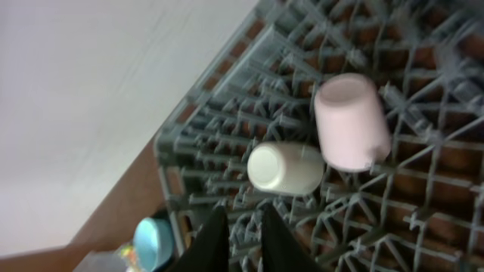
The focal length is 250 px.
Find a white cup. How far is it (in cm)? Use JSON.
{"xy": [286, 163], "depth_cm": 28.4}
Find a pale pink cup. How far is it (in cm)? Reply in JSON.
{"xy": [353, 133], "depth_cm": 23.7}
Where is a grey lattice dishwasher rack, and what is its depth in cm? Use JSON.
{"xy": [389, 219], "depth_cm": 28.8}
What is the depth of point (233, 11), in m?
0.492
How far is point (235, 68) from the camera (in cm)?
42.8
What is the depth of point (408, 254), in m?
0.271
